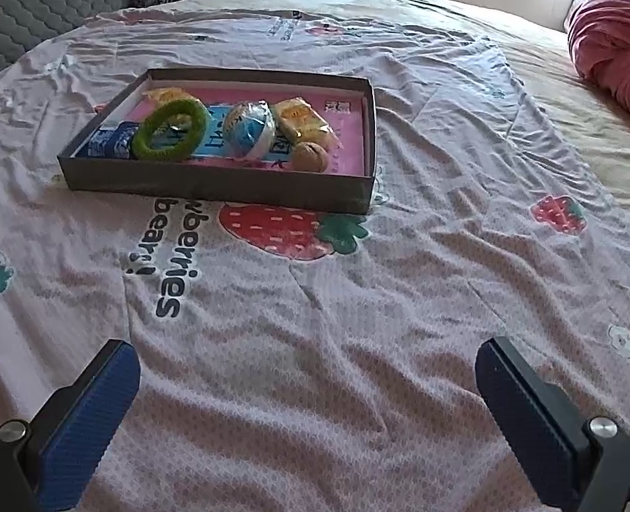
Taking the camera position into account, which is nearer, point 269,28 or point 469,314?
point 469,314

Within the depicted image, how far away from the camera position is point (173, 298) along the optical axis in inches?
9.92

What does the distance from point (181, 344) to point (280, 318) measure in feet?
0.199

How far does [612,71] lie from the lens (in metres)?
0.610

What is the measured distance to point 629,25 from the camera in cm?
53.8

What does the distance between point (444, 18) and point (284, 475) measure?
1258 millimetres

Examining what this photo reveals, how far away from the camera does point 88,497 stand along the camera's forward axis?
0.489ft

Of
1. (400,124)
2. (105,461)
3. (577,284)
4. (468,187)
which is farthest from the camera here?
(400,124)

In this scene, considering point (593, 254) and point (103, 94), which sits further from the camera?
point (103, 94)

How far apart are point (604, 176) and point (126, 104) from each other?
612 mm

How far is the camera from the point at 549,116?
1.753 feet

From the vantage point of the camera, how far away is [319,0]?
41.63 inches

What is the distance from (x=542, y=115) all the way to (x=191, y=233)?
490 mm

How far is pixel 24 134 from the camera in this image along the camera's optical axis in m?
0.406

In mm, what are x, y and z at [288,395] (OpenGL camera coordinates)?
(-14, -73, -204)

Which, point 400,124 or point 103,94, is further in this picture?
point 103,94

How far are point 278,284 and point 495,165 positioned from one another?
0.918 ft

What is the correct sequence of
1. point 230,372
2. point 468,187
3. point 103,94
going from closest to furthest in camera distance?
1. point 230,372
2. point 468,187
3. point 103,94

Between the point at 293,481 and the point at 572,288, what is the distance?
0.246m

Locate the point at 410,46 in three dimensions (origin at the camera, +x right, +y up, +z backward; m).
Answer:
(0.185, 0.398, -0.689)

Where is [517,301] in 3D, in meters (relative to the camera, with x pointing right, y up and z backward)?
(0.144, -0.035, -0.264)

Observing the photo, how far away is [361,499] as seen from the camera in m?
0.169

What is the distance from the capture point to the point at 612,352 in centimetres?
22.3
